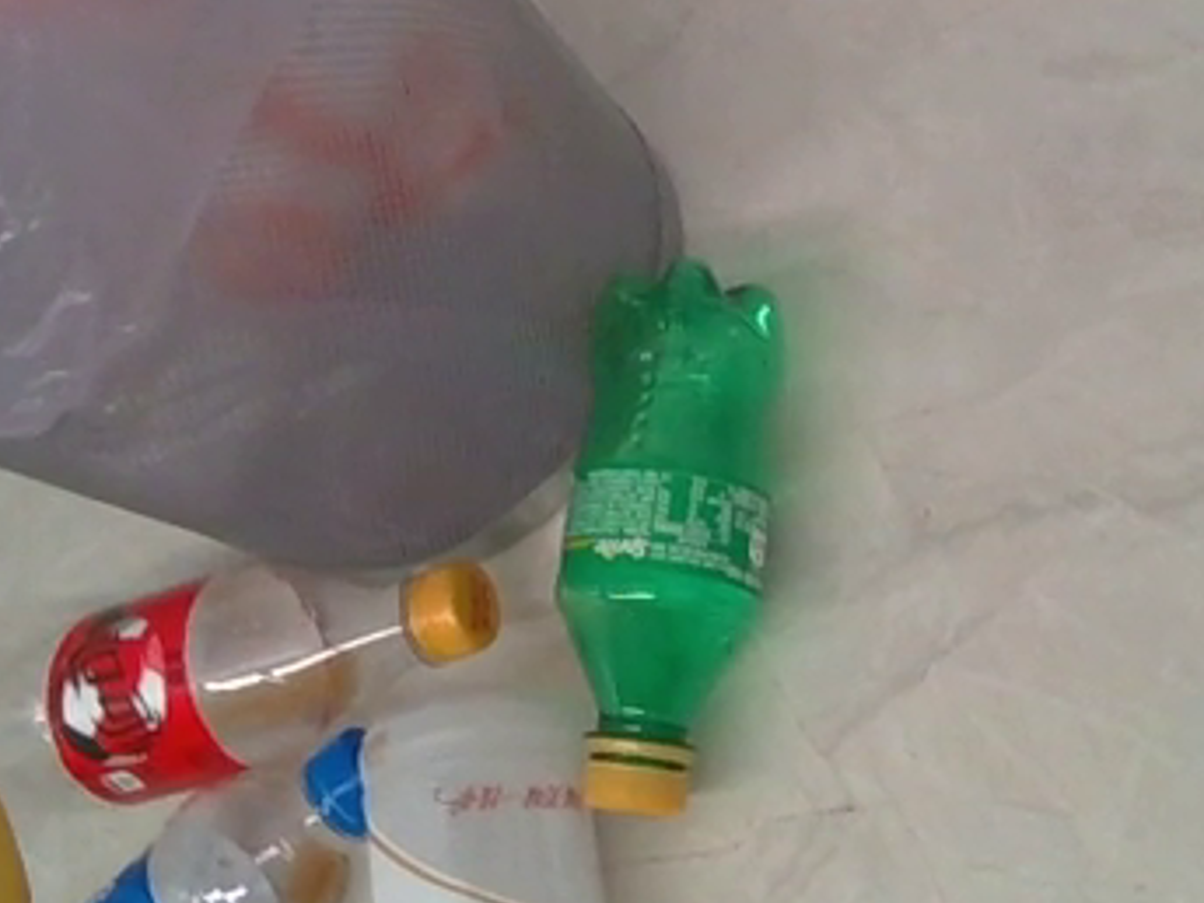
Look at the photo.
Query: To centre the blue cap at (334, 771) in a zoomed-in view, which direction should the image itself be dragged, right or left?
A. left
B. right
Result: B
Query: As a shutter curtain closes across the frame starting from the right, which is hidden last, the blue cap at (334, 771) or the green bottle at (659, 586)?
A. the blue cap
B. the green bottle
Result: A
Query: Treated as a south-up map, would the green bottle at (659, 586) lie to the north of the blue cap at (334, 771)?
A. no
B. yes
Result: A
